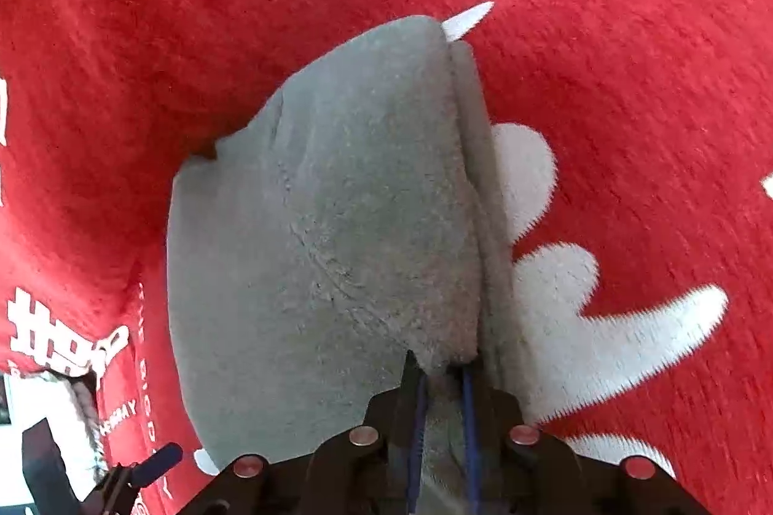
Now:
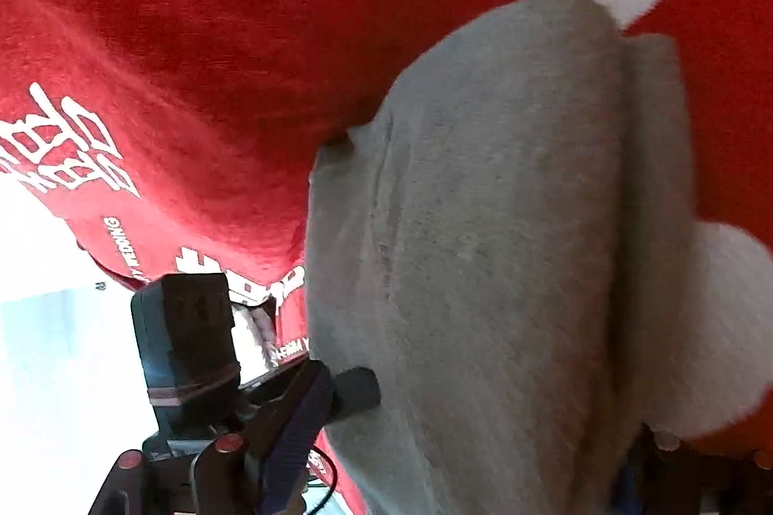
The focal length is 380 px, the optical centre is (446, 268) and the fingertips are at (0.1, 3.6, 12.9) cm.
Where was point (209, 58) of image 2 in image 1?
[157, 34]
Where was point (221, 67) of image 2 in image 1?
[160, 46]
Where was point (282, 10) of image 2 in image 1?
[227, 14]
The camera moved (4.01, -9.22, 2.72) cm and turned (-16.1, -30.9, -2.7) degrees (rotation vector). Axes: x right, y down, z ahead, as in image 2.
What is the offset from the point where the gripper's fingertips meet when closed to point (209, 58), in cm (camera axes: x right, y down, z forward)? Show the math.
Same point in image 1: (157, 34)
Lens distortion: too large to triangulate
Depth ~ 15.0 cm
Right of the camera ~ -12.7 cm
Down from the camera ~ -11.3 cm
From the fingertips = (right, down, depth) - fingertips = (-12.7, -11.3, 15.0) - (0.1, 3.6, 12.9) = (-12.8, -14.9, 2.1) cm
Between the fingers? no
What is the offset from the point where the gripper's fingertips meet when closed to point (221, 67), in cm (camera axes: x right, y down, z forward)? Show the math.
Same point in image 1: (160, 46)
Lens distortion: too large to triangulate
Depth ~ 15.9 cm
Right of the camera ~ -12.3 cm
Down from the camera ~ -11.0 cm
From the fingertips = (right, down, depth) - fingertips = (-12.3, -11.0, 15.9) - (0.1, 3.6, 12.9) = (-12.4, -14.6, 3.0) cm
Between the fingers? no
